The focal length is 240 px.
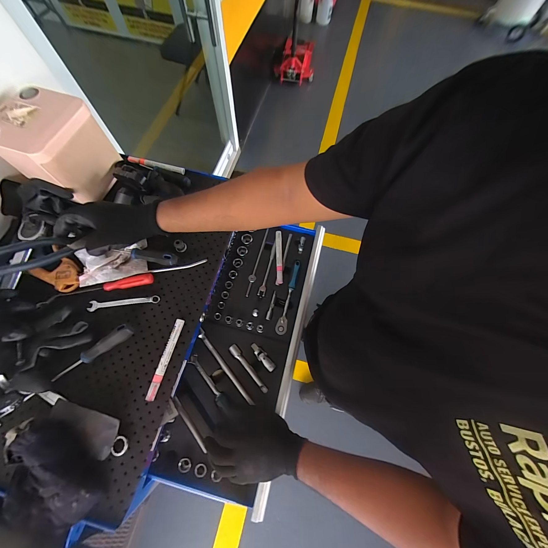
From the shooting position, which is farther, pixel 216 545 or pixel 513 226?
pixel 216 545

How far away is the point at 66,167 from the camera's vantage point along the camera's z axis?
0.475 metres

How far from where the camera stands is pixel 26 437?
1.184 ft

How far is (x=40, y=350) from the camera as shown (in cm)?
42.8

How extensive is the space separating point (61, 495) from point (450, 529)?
53.4cm

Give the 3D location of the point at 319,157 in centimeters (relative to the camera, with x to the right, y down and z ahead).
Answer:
(6.6, -16.8, 34.7)

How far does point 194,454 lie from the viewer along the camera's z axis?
0.463m

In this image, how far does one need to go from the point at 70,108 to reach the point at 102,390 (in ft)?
1.780

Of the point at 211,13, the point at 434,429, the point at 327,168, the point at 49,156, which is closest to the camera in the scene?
the point at 434,429

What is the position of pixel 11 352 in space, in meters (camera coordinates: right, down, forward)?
(-0.472, 0.141, 0.431)

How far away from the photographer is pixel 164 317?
18.89 inches

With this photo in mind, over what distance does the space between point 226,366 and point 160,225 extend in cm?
32.3

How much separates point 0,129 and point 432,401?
79.8 centimetres

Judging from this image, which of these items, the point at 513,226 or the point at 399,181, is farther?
the point at 399,181

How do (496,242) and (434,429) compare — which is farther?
(434,429)

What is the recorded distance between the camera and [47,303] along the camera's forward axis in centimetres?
47.9

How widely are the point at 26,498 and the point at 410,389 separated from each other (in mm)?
580

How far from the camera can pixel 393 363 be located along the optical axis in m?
0.266

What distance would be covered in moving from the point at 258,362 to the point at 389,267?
14.76 inches

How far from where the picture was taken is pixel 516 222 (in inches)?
6.67

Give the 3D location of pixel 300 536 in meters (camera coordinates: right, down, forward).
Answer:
(0.128, 1.281, 1.174)

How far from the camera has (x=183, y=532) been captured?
1.122m

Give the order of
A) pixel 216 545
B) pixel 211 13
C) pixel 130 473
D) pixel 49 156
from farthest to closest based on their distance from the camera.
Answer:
pixel 216 545, pixel 211 13, pixel 49 156, pixel 130 473
